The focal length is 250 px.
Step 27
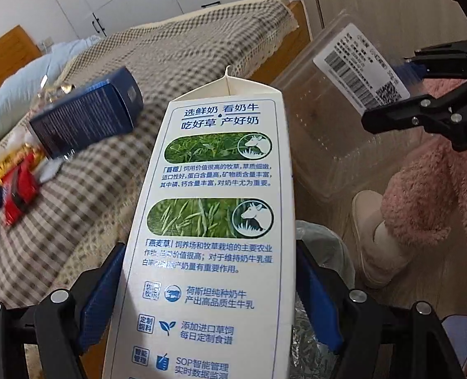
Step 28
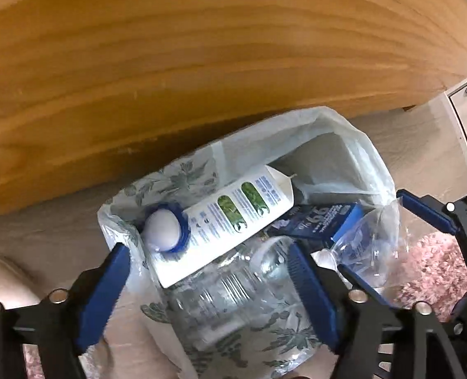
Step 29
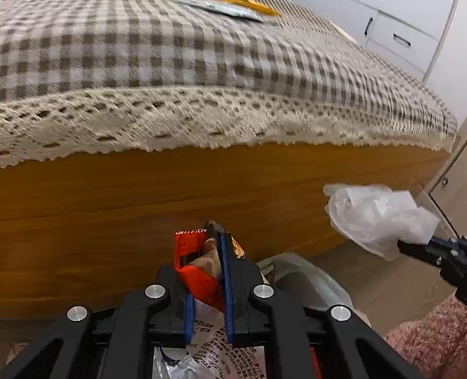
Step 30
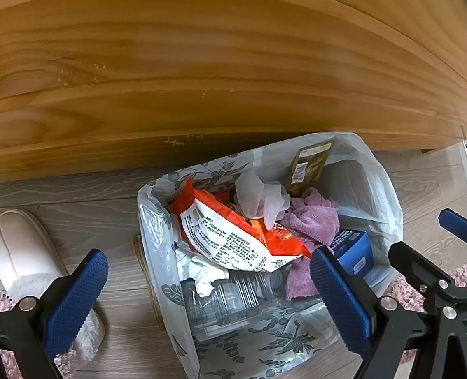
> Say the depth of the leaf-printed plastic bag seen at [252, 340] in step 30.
24.3 cm.
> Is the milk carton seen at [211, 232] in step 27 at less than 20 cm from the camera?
Yes.
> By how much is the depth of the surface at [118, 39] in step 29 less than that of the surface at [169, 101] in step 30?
5.2 cm.
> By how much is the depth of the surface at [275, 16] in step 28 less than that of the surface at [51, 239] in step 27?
9.0 cm.
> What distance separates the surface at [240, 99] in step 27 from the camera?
16.1 cm.
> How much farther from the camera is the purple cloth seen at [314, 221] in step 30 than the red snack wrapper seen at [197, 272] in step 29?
18.6 cm.
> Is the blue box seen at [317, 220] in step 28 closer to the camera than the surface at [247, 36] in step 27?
Yes.
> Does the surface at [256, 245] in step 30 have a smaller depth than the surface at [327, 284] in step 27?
No.
